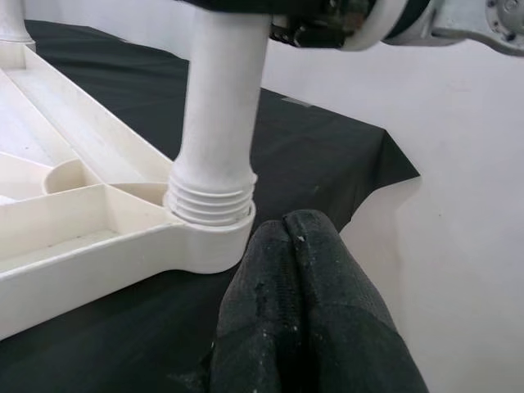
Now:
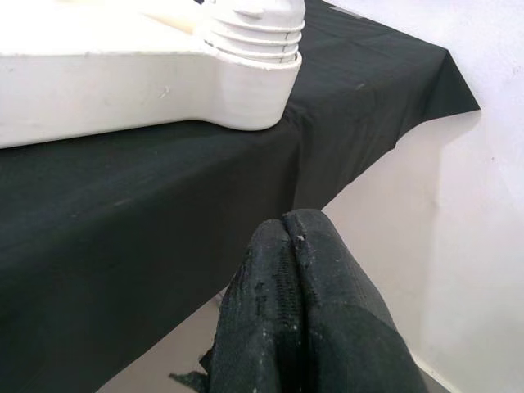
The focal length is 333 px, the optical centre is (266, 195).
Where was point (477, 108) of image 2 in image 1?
[417, 175]
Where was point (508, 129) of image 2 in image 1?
[445, 191]
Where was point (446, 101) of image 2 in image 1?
[391, 171]
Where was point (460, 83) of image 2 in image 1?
[400, 155]
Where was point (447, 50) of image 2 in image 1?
[384, 129]
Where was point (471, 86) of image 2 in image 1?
[409, 157]
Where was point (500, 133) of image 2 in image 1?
[440, 194]
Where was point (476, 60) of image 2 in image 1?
[408, 137]
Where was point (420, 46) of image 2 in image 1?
[361, 129]
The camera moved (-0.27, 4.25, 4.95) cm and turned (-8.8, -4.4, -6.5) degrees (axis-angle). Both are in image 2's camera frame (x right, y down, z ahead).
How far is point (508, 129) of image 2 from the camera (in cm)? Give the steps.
In image 1: (445, 191)
Lens distortion: small
With the camera's turn undone = (445, 191) rotated by (8.8, 4.4, 6.5) degrees = (484, 161)
Disparity in y = 161 - 129 = 32 px
Pixels from centre = 161 - 195 = -34 px
Depth = (focal length × move down - pixels from centre × move ahead) / disparity = (333 × 4.25 - (-34) × 4.95) / 32 = (1415.25 - (-168.3)) / 32 = 1583.55 / 32 = 49.5 cm
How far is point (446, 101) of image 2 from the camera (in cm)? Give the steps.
In image 1: (391, 171)
Lens distortion: small
With the camera's turn undone = (391, 171) rotated by (8.8, 4.4, 6.5) degrees = (429, 134)
Disparity in y = 134 - 101 = 33 px
Pixels from centre = 134 - 195 = -61 px
Depth = (focal length × move down - pixels from centre × move ahead) / disparity = (333 × 4.25 - (-61) × 4.95) / 33 = (1415.25 - (-301.95)) / 33 = 1717.2 / 33 = 52.0 cm
